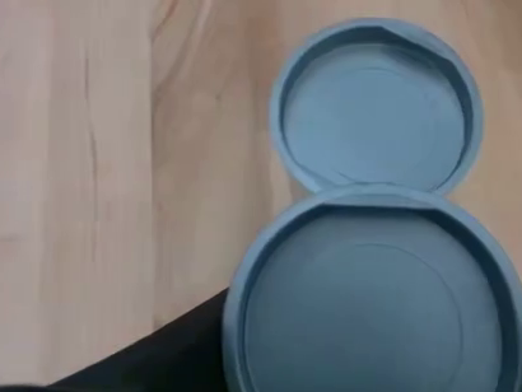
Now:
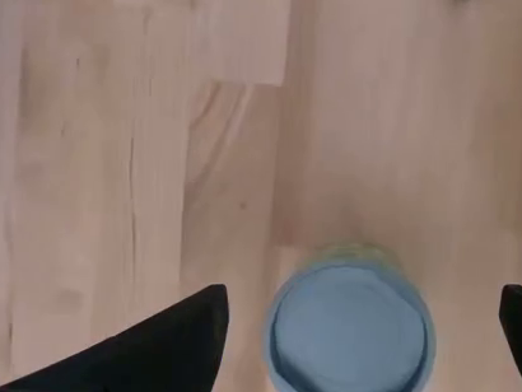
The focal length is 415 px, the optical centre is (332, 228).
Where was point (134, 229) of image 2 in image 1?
[92, 148]
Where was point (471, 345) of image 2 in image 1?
[506, 191]
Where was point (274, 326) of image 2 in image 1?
[282, 119]
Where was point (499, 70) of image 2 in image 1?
out of view
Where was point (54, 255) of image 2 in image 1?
out of view
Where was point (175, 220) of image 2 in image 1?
[141, 128]
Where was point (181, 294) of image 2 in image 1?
[156, 209]
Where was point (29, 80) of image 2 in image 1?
out of view
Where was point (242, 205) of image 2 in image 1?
[218, 97]
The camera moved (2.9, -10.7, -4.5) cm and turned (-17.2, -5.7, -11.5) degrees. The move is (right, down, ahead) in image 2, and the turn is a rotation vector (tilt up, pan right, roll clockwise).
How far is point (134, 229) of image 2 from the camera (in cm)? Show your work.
Match in image 1: (92, 148)
Lens distortion: small
With the camera's turn undone = (92, 148) rotated by (17.2, 5.7, 11.5) degrees = (153, -33)
Shift in y = -33 - 229 = -262 px
Pixels from centre = -33 - 228 = -261 px
Depth = (focal length · move down - pixels from centre · move ahead) / shift = (415 · (-10.7) - (-261) · (-4.5)) / (-262) = (-4440.5 - 1174.5) / (-262) = -5615 / (-262) = 21.4 cm
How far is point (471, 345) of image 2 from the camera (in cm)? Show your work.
Match in image 1: (506, 191)
Lens distortion: small
With the camera's turn undone = (506, 191) rotated by (17.2, 5.7, 11.5) degrees = (588, 99)
Shift in y = 99 - 345 = -246 px
Pixels from centre = 99 - 228 = -129 px
Depth = (focal length · move down - pixels from centre · move ahead) / shift = (415 · (-10.7) - (-129) · (-4.5)) / (-246) = (-4440.5 - 580.5) / (-246) = -5021 / (-246) = 20.4 cm
